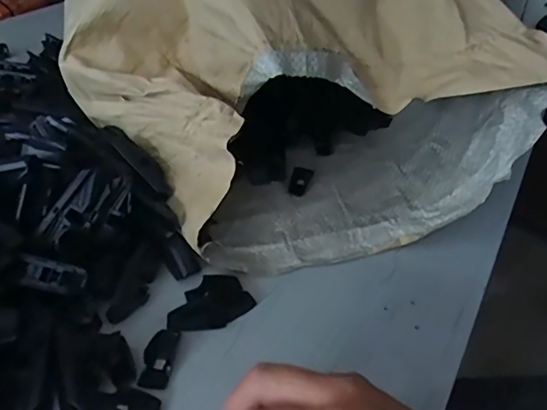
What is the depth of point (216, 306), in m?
0.368
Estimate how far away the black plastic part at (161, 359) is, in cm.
33.7
